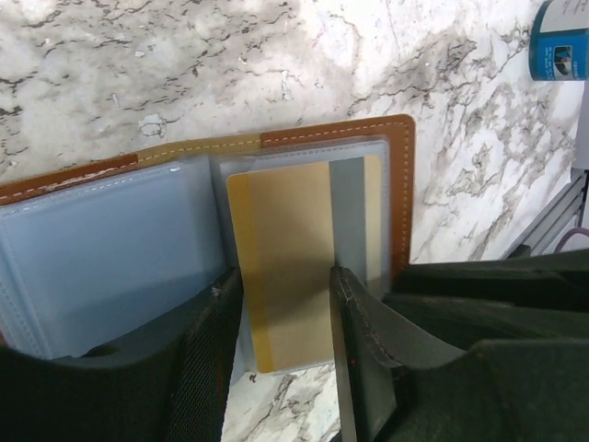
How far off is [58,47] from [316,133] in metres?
0.08

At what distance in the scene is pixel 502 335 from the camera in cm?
12.1

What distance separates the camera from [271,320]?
6.17 inches

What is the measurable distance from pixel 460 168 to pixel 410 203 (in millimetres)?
149

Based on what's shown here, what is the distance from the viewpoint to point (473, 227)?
0.33 m

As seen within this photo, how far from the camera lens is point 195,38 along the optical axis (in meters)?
0.13

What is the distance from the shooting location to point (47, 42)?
0.349ft

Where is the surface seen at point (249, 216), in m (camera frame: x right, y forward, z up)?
(-0.015, 0.139, 0.001)

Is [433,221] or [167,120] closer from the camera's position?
[167,120]

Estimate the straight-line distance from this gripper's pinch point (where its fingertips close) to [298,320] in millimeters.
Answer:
23

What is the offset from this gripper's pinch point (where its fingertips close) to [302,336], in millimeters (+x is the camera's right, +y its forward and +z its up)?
(6, 15, -27)

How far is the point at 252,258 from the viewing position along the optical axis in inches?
5.68

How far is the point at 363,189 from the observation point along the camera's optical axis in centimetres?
14.6

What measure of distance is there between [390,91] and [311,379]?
0.16 metres

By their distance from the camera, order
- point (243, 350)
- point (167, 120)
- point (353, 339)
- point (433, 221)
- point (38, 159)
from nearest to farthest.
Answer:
point (353, 339) → point (38, 159) → point (167, 120) → point (243, 350) → point (433, 221)

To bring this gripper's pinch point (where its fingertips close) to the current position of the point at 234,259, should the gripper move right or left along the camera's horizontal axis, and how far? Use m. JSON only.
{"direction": "left", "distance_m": 0.019}

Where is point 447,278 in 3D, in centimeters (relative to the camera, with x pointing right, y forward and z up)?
(5.8, 14.8, -2.2)

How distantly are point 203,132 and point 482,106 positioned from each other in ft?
0.77

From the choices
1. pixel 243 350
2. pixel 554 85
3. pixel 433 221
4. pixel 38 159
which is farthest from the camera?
pixel 554 85

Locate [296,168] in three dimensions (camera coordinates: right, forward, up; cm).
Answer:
(0.1, 13.7, 1.8)

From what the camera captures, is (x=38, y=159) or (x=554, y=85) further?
(x=554, y=85)

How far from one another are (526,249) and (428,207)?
0.24m

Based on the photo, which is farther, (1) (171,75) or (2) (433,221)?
(2) (433,221)

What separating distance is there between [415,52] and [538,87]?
21.8 centimetres

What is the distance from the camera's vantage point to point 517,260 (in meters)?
0.14

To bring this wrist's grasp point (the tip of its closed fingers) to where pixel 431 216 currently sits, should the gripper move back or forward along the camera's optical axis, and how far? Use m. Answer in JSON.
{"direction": "forward", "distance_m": 0.126}

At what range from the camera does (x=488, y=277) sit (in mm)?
139
